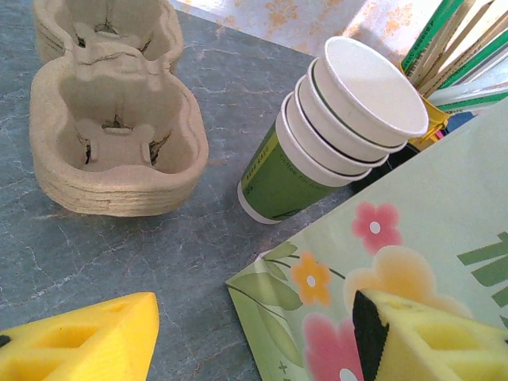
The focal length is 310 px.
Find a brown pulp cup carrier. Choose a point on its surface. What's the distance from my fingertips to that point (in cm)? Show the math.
Where the fingertips would meet: pixel (254, 306), depth ≈ 9.4 cm
Brown pulp cup carrier: pixel (119, 143), depth ≈ 23.6 cm
Forward = object depth - fingertip depth = 23.6 - 9.4 = 14.2 cm
Right of the fingertips ≈ -10.1 cm
Down from the fingertips ≈ -7.1 cm
Distance = sqrt(forward^2 + right^2 + down^2) = sqrt(14.2^2 + (-10.1)^2 + (-7.1)^2) = 18.8 cm
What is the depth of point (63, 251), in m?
0.217
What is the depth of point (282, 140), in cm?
23.0
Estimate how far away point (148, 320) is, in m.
0.088
